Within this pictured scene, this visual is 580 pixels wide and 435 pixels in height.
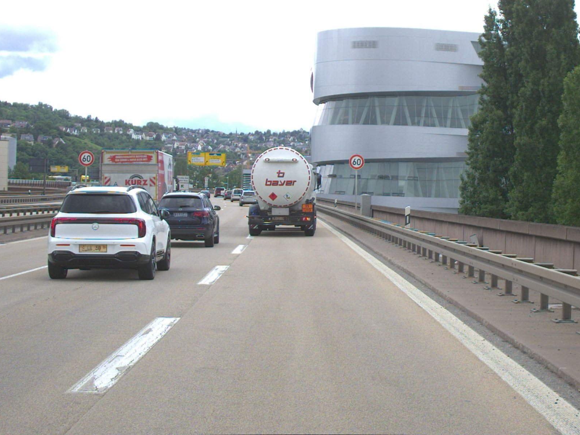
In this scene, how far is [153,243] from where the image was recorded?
21.1 meters

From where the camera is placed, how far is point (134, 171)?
54.9 m

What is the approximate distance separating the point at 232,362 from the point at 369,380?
1.62 m

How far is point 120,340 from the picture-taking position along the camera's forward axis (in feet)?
42.9

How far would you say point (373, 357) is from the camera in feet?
39.2

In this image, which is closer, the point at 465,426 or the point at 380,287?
the point at 465,426

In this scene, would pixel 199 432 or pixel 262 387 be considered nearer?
pixel 199 432

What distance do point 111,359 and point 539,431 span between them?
475cm

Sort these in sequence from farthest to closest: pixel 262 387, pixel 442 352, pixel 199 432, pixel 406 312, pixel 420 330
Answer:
pixel 406 312 → pixel 420 330 → pixel 442 352 → pixel 262 387 → pixel 199 432

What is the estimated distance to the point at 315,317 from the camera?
51.6ft

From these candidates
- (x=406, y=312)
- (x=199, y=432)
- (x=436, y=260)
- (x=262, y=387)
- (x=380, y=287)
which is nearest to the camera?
(x=199, y=432)

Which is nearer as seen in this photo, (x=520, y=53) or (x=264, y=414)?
(x=264, y=414)

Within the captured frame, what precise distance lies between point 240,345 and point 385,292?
7.48 meters

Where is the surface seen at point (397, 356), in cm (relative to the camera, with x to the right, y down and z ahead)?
(104, 133, 1200)

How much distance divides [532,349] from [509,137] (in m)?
67.9

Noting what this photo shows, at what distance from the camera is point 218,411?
886cm

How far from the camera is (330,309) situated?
16963 millimetres

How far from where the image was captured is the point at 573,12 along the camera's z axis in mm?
70033

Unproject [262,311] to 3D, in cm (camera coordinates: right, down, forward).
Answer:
(-37, 125, 1673)

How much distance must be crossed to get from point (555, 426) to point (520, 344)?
460 centimetres

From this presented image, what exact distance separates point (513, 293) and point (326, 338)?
6521 millimetres

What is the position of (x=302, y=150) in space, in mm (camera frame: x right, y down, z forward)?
(451, -2459, 45967)

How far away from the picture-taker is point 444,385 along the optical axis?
33.4 ft
